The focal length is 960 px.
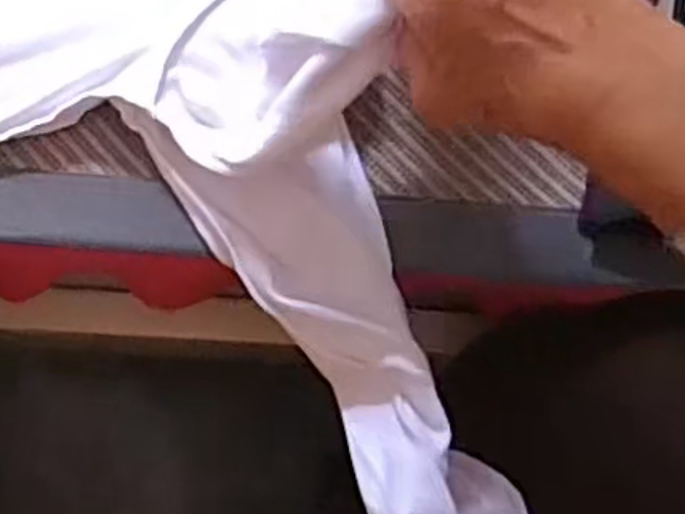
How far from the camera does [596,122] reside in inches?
14.73

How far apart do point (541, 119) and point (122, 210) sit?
0.212 m

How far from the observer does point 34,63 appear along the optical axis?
47.3 centimetres

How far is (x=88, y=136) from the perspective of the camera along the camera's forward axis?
1.598 feet

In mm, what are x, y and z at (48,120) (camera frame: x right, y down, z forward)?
(-148, -68, 467)

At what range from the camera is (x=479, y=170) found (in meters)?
0.543

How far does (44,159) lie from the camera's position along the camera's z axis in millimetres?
484

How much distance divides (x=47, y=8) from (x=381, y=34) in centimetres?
18.4

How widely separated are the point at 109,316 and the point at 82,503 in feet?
1.492

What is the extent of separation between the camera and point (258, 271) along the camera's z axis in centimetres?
49.0

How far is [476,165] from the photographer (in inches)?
21.43

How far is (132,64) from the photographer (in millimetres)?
480

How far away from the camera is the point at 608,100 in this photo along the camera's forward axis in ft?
1.212

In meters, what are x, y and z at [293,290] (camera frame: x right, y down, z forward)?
(-0.028, 0.016, 0.509)

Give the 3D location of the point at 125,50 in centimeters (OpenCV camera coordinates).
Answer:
(-11.1, -10.7, 48.2)
